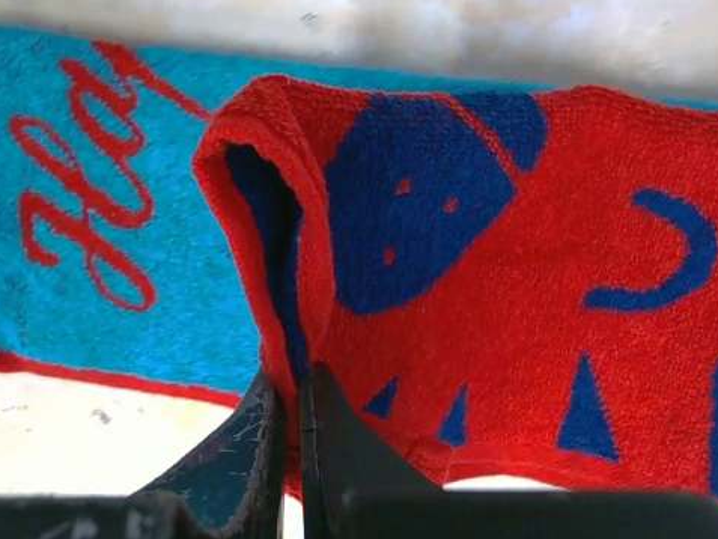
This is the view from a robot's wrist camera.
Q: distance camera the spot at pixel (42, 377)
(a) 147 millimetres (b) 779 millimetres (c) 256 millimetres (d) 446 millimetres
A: c
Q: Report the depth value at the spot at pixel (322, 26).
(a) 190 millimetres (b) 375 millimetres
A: a
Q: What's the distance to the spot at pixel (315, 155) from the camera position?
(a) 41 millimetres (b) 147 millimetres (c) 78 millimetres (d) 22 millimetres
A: b
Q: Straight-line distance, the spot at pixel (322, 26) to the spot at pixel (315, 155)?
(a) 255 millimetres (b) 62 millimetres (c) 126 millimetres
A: b
